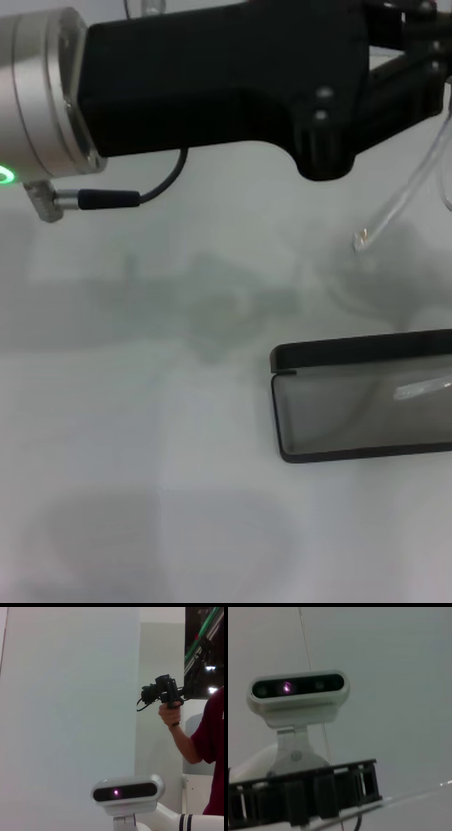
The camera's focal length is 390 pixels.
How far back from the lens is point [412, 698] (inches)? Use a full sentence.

In this image, the depth of point [412, 698] is roughly 31.8in.

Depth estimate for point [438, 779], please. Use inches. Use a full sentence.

The depth of point [438, 779] is 32.4in.

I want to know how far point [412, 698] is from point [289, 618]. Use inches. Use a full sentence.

From point [412, 698] to point [289, 618] it is 11.7in.

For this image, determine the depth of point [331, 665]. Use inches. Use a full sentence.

Judging by eye, point [331, 665] is 31.4in from the camera.

